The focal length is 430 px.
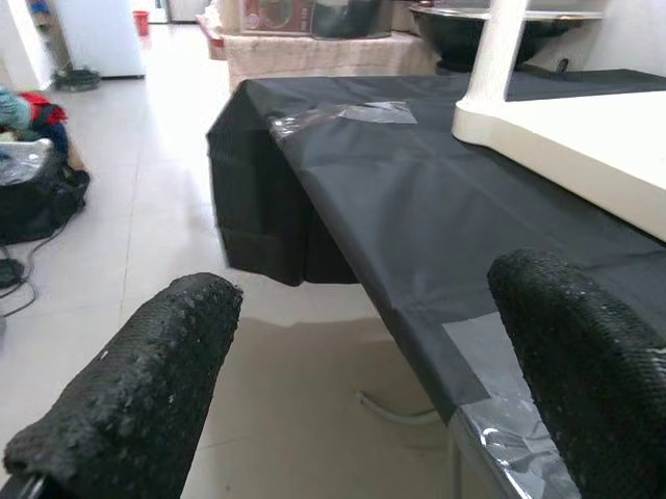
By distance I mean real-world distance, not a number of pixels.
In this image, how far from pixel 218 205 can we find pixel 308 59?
589mm

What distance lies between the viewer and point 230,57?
1098 mm

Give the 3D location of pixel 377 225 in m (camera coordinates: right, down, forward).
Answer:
(0.026, -0.019, 0.310)

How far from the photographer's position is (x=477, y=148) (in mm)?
446

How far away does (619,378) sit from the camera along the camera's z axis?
62mm

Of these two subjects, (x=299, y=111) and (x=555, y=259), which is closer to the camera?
(x=555, y=259)

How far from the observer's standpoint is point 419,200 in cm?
34.4

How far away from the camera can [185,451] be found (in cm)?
7.4

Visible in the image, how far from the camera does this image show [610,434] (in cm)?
6.4

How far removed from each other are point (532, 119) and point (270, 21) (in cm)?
91.6

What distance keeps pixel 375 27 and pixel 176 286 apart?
1.315m

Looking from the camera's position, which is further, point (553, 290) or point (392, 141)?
point (392, 141)

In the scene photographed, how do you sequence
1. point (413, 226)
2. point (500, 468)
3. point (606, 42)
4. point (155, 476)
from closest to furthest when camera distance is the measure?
1. point (155, 476)
2. point (500, 468)
3. point (413, 226)
4. point (606, 42)

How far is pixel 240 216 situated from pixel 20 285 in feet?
3.398

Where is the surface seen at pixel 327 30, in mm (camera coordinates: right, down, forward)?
(-39, -592, 1146)

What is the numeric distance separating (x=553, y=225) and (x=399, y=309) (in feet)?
0.517

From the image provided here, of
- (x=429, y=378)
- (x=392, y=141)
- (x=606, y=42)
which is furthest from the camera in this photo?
(x=606, y=42)

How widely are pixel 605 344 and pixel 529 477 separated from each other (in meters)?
0.124

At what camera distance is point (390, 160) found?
1.338ft

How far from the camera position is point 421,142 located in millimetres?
450

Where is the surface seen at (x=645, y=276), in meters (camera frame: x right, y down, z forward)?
(0.191, 0.015, 0.273)

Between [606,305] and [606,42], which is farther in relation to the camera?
[606,42]

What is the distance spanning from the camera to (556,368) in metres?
0.076
